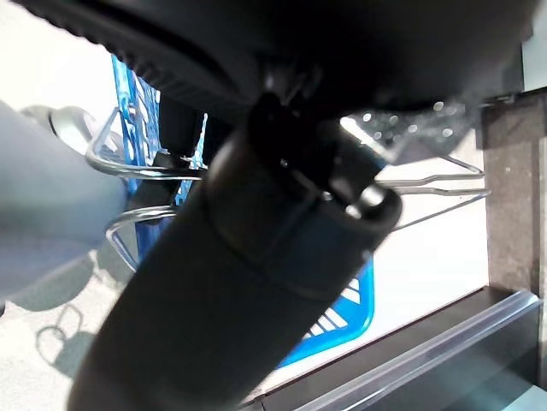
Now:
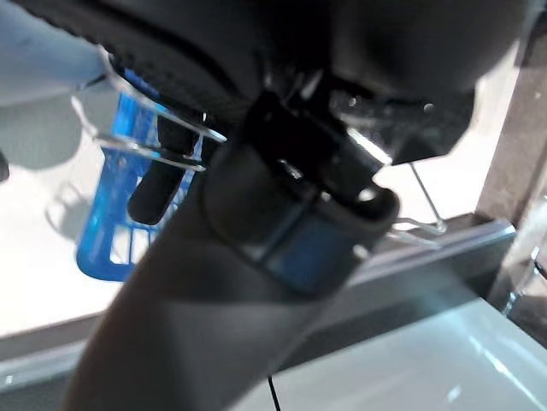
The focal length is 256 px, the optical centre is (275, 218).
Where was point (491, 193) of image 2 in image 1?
[498, 263]
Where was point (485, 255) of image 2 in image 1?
[519, 332]
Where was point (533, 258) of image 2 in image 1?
out of view
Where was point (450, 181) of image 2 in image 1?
[455, 258]
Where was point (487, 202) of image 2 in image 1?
[498, 272]
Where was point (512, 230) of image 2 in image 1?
[535, 299]
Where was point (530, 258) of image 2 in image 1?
out of view
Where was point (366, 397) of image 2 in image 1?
out of view
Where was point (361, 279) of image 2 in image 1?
[395, 385]
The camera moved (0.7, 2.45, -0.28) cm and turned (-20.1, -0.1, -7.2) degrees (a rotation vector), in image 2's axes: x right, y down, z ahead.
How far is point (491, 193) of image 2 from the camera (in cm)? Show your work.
Same point in image 1: (498, 263)
Lens distortion: small
With the camera's turn undone = (498, 263) rotated by (20.1, 0.1, 7.2) degrees = (493, 200)
Disparity in y = 200 − 193 = 7 px, too small to triangulate
Depth by eye ≈ 84.9 cm
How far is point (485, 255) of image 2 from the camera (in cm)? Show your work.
Same point in image 1: (519, 332)
Lens distortion: small
With the camera's turn undone = (519, 332) rotated by (20.1, 0.1, 7.2) degrees = (486, 262)
Disparity in y = 262 − 255 = 7 px, too small to triangulate
Depth by eye ≈ 79.7 cm
